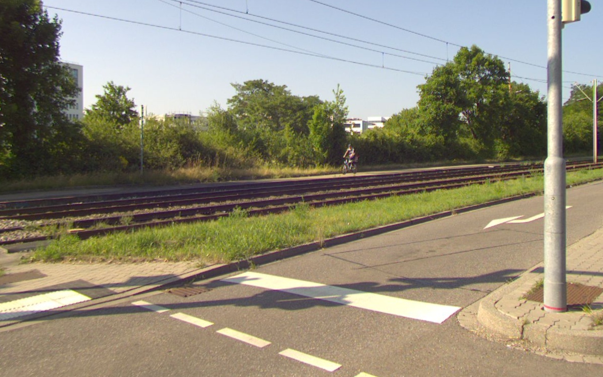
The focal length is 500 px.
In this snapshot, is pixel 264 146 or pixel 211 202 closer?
pixel 211 202

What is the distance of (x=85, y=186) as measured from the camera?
21442 mm

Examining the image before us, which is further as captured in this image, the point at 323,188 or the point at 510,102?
the point at 510,102

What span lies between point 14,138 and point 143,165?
6.05 metres

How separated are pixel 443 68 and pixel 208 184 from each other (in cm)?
3076

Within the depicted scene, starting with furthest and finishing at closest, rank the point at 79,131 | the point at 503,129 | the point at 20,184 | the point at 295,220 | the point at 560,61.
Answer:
1. the point at 503,129
2. the point at 79,131
3. the point at 20,184
4. the point at 295,220
5. the point at 560,61

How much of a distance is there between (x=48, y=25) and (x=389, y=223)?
1633 centimetres

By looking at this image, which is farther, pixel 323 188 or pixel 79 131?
pixel 79 131

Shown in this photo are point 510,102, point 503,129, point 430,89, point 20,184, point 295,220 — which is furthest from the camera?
point 503,129

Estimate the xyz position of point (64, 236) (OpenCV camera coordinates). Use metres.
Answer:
(-4.57, 0.89, 9.58)

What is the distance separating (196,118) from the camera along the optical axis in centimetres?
3407

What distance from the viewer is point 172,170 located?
25.2 m

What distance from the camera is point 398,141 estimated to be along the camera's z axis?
41072 millimetres

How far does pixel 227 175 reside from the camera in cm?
2733

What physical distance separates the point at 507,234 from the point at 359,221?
8.68 ft

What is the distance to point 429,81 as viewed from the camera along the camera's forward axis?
47617mm

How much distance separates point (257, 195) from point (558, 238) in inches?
440

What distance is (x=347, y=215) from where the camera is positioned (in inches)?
431

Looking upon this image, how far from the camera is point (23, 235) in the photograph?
9.79 metres

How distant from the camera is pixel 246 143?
1304 inches

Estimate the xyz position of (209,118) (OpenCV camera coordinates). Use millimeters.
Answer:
(-6016, -4376, 32384)

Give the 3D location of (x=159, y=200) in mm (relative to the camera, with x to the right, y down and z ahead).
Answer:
(-4781, 397, 16816)

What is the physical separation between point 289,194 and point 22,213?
884 cm
